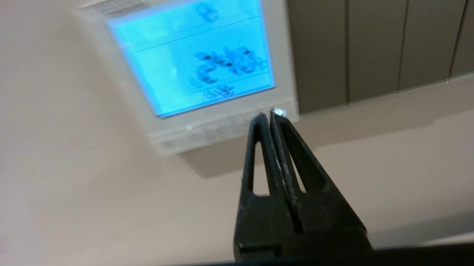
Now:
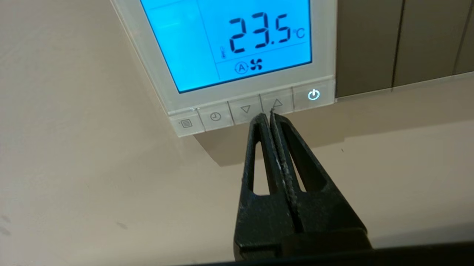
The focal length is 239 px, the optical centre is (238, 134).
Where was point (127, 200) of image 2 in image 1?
[118, 215]
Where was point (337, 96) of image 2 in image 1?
[301, 113]
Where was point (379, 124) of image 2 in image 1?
[345, 134]
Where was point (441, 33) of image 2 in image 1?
[383, 58]
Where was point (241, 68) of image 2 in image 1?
[213, 96]
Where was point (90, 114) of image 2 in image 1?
[80, 139]
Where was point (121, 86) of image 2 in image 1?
[107, 114]
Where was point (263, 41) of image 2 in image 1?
[231, 73]
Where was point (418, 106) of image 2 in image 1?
[378, 116]
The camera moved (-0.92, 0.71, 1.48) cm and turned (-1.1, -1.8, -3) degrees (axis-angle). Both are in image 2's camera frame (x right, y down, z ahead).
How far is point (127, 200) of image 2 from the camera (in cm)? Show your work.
Match in image 1: (118, 215)
Lens distortion: small
Without the rotation = (118, 215) rotated by (1.1, 1.8, 3) degrees = (124, 203)
Parallax in x = 124 - 127 = -3 px, too small to triangulate
Estimated depth ~ 18.3 cm
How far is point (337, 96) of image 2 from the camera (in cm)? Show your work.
Match in image 1: (301, 113)
Lens distortion: small
Without the rotation = (301, 113) rotated by (1.1, 1.8, 3) degrees = (310, 112)
Parallax in x = 310 - 337 = -27 px
Pixels from centre = 310 - 238 = 72 px
Depth = (focal length * move right - pixels from centre * move ahead) / parallax = (239 * (-0.92) - 72 * 1.48) / (-27) = (-219.88 - 106.56) / (-27) = -326.44 / (-27) = 12.1 cm
